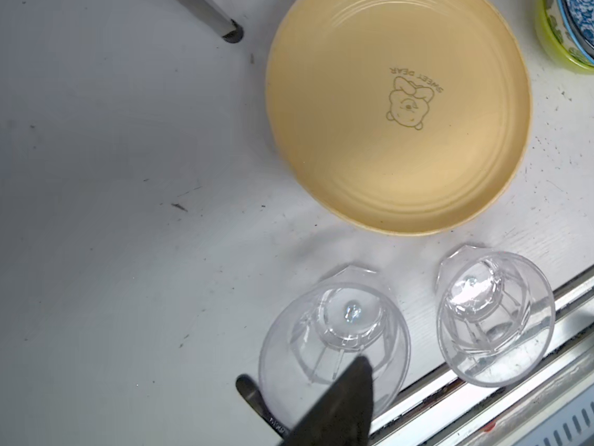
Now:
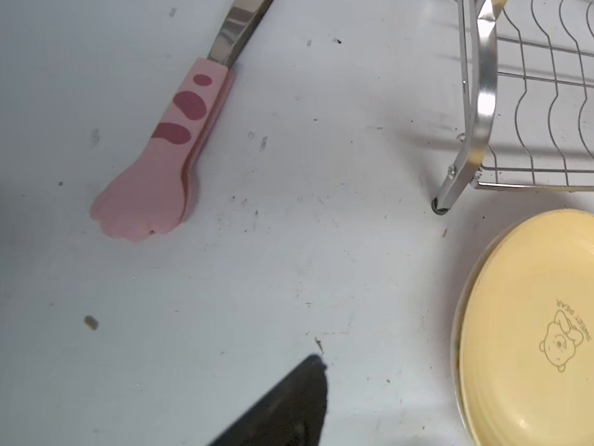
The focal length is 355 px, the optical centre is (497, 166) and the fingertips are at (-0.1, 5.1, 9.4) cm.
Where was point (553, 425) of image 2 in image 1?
[430, 173]
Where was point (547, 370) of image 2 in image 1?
[405, 133]
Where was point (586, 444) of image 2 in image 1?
[468, 174]
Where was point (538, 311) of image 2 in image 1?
[374, 86]
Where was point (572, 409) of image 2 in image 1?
[445, 154]
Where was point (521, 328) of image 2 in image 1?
[361, 108]
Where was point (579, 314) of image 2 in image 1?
[421, 72]
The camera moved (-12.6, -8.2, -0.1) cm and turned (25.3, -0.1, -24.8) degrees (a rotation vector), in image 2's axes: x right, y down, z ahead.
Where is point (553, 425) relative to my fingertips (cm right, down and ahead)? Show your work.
Match in image 1: (430, 173)
Lens distortion: small
Without the rotation = (430, 173) rotated by (-25.3, 0.1, 24.8) degrees = (392, 303)
Disparity in x = 392 - 553 = -161 px
Pixels from centre = 392 - 497 = -105 px
Depth = (focal length * move right - pixels from centre * move ahead) / disparity = (355 * (-12.6) - (-105) * (-0.1)) / (-161) = (-4473 - 10.5) / (-161) = -4483.5 / (-161) = 27.8 cm
Right of the camera ~ 4.4 cm
Down from the camera ~ 18.9 cm
From the fingertips = (right, down, depth) - fingertips = (4.4, 18.9, 27.8) - (-0.1, 5.1, 9.4) = (4.5, 13.8, 18.4) cm
Would closing now pinch that exact spot? no
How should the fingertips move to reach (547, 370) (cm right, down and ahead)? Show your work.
Match in image 1: (405, 133)
Lens distortion: small
Without the rotation = (405, 133) rotated by (-25.3, 0.1, 24.8) degrees = (391, 252)
Disparity in x = 391 - 547 = -156 px
Pixels from centre = 391 - 497 = -106 px
Depth = (focal length * move right - pixels from centre * move ahead) / disparity = (355 * (-12.6) - (-106) * (-0.1)) / (-156) = (-4473 - 10.6) / (-156) = -4483.6 / (-156) = 28.7 cm
Right of the camera ~ 4.1 cm
Down from the camera ~ 15.4 cm
From the fingertips = (right, down, depth) - fingertips = (4.1, 15.4, 28.7) - (-0.1, 5.1, 9.4) = (4.2, 10.3, 19.3) cm
Would closing now pinch that exact spot? no
